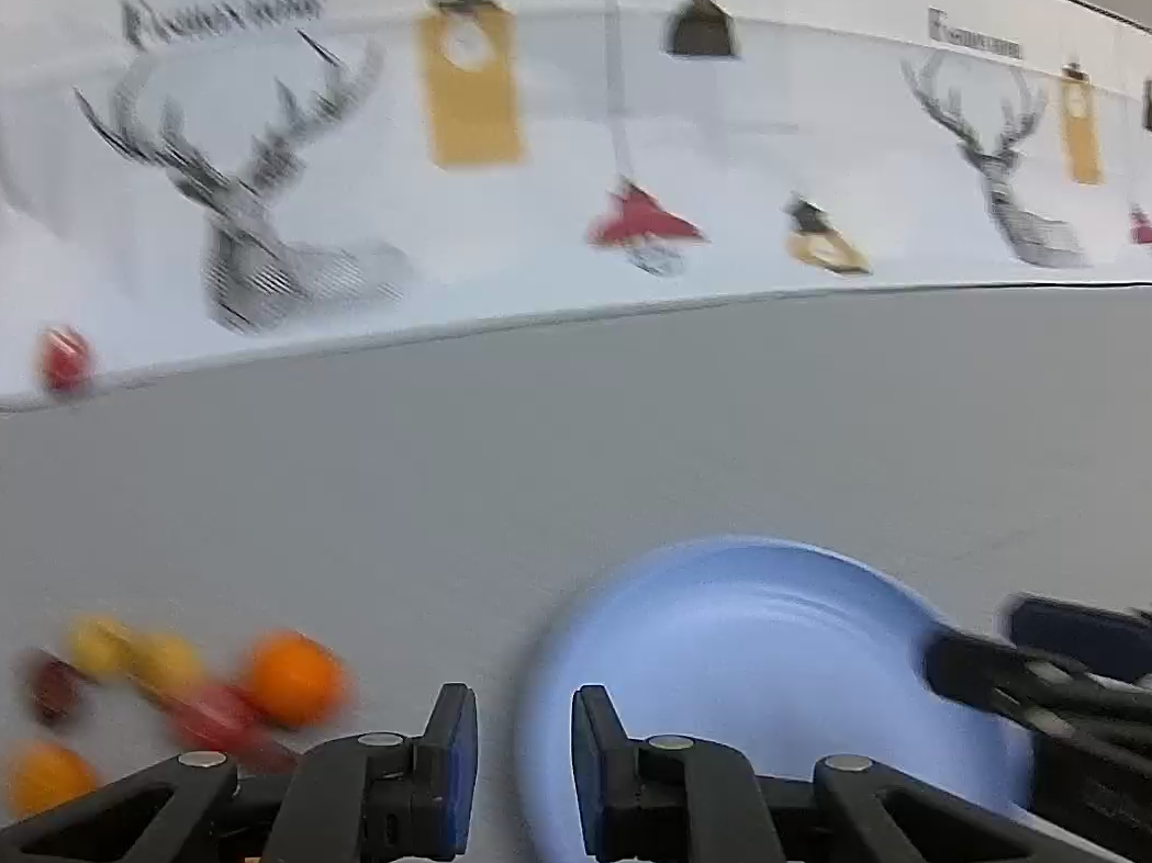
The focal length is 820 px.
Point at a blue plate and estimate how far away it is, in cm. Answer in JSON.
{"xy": [786, 652], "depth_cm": 32.4}
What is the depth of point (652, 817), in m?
0.097
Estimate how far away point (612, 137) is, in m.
0.509
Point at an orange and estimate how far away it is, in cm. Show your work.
Location: (292, 682)
Opposite edges: (295, 632), (295, 726)
Size in the image = 726 − 632 = 94 px
True size ≈ 3.3 cm
Depth = focal length × true size / size in the image = 820 × 3.3 / 94 = 28.8 cm
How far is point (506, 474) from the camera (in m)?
0.382
